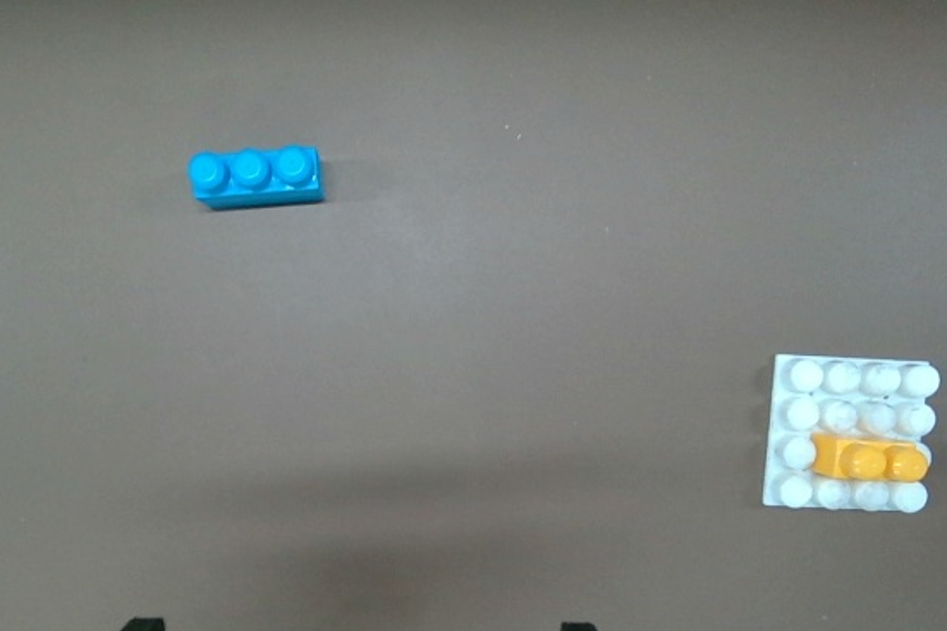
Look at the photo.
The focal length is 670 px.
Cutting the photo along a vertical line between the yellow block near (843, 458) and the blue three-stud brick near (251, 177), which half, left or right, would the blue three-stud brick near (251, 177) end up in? left
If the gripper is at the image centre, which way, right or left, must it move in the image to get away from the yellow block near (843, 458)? left
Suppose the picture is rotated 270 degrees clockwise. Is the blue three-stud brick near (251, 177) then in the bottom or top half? bottom
